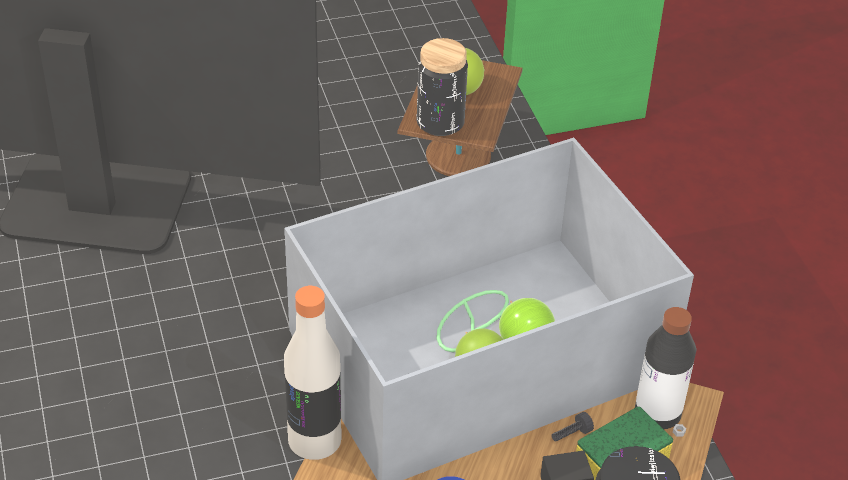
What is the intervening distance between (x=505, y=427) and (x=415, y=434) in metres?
0.124

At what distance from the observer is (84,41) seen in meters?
1.783

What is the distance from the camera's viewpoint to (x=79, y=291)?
6.163ft

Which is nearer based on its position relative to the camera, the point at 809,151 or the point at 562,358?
the point at 562,358

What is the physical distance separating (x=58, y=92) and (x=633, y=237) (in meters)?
0.708

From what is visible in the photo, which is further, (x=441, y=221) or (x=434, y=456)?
(x=441, y=221)

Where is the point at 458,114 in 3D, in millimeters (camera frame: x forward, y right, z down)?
(1931, 44, -159)

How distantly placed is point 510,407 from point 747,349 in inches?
59.32

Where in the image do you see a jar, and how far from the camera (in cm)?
(442, 87), 189.0 cm

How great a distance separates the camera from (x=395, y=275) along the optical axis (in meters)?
1.855

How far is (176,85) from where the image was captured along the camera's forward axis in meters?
1.834

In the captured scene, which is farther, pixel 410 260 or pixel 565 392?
pixel 410 260

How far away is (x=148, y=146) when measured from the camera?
6.262 ft

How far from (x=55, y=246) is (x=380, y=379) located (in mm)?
580

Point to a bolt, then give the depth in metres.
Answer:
(579, 424), 1.724 metres

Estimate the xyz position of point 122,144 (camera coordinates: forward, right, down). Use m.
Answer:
(1.913, -0.378, -0.120)

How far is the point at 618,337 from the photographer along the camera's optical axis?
1695mm

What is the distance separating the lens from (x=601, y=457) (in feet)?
5.463

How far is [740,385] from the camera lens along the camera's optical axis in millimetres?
3015
